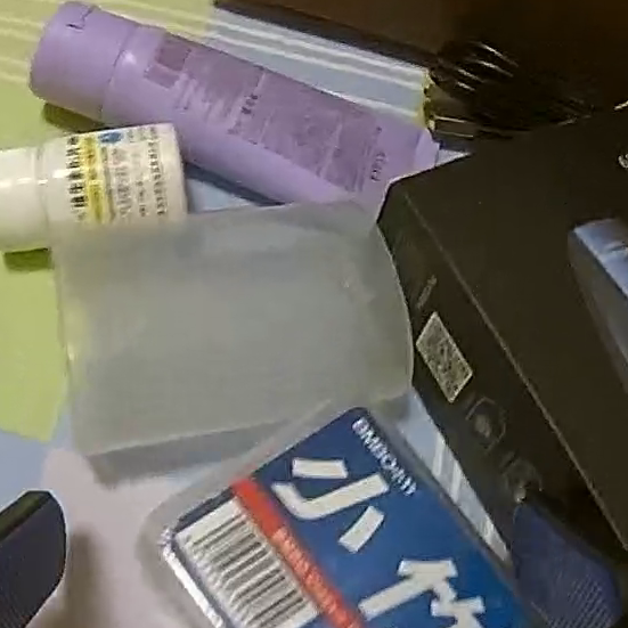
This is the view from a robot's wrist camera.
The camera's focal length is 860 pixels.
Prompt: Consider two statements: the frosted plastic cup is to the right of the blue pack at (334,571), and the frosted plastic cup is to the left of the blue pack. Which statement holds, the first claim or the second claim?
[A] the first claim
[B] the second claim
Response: B

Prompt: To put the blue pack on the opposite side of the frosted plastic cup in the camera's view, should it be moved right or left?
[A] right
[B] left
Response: B

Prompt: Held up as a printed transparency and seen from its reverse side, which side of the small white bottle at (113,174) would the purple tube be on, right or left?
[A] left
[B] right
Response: A

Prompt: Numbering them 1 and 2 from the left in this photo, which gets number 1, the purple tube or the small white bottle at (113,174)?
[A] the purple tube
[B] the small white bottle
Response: B

